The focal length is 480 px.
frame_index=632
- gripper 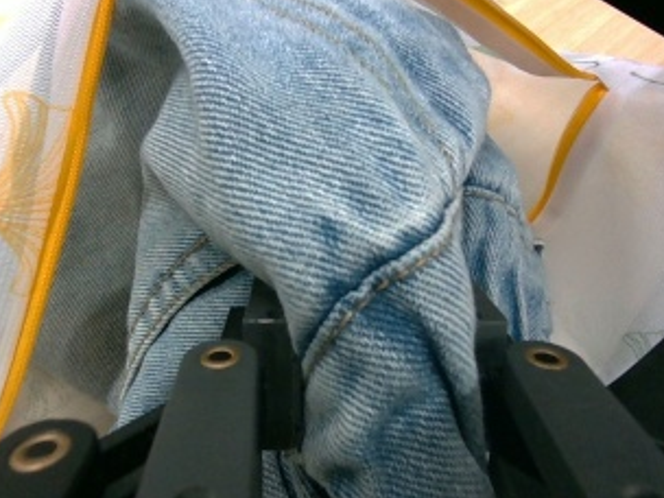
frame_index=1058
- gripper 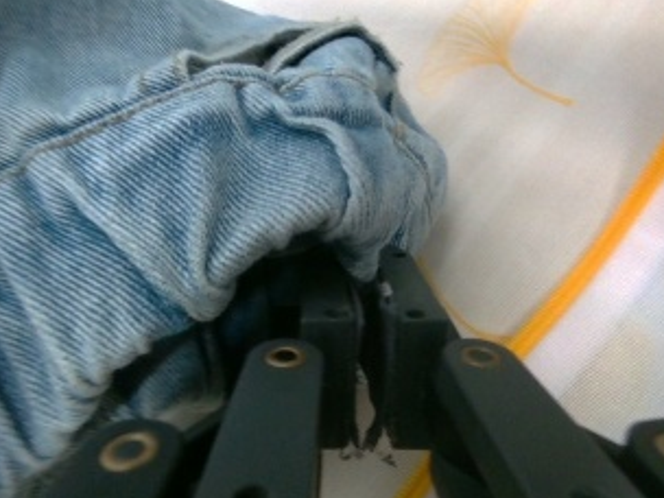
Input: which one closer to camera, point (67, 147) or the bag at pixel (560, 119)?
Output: point (67, 147)
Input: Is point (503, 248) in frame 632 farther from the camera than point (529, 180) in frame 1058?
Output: No.
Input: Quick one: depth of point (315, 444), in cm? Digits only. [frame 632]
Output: 7.4
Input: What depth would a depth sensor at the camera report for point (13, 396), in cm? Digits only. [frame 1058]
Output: 7.5
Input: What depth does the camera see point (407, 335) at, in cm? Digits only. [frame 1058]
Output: 7.6
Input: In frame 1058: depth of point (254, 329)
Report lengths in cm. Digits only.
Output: 9.1
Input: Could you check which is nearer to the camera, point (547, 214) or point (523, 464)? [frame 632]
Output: point (523, 464)
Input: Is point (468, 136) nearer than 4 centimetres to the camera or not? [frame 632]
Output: No.
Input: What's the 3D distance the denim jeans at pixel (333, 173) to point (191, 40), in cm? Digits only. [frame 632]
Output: 3.3
